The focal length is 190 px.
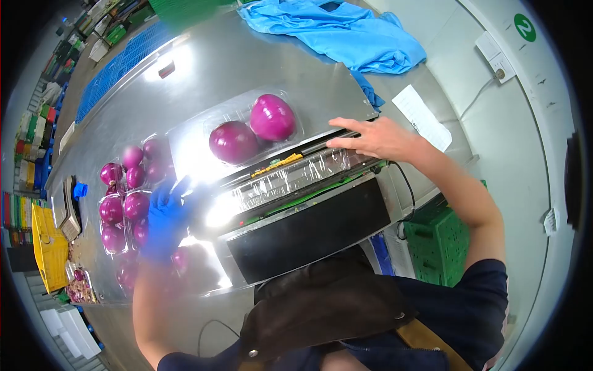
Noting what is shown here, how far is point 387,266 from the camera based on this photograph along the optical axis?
1.008 metres

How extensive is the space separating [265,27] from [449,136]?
2.767 feet

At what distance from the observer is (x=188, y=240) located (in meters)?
0.506

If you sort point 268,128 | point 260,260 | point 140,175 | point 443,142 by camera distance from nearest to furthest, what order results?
point 268,128
point 260,260
point 140,175
point 443,142

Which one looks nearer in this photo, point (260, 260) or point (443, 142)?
point (260, 260)

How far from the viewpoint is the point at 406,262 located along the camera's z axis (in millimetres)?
757

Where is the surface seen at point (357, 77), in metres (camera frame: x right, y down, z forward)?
(0.216, -0.334, 0.518)

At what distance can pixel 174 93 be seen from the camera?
1.978 feet

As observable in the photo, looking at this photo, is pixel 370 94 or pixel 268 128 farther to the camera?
pixel 370 94

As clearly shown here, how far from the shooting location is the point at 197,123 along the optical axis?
0.393m

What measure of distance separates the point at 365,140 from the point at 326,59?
48.6cm

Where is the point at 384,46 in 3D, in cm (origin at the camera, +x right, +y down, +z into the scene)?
(36.3, -51.5, 52.6)

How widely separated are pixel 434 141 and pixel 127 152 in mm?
1085

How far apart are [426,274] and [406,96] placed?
755 millimetres

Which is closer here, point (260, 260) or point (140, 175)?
point (260, 260)

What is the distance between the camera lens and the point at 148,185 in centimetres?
48.8

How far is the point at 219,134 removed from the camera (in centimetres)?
31.1

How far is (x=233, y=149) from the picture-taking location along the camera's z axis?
1.015 feet

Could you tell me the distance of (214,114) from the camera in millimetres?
393

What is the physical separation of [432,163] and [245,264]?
0.450 metres

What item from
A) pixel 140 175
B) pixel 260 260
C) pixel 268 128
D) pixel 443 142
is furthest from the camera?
pixel 443 142

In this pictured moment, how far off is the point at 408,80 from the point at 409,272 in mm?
914

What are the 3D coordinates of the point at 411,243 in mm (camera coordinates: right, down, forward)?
(549, 282, 703)
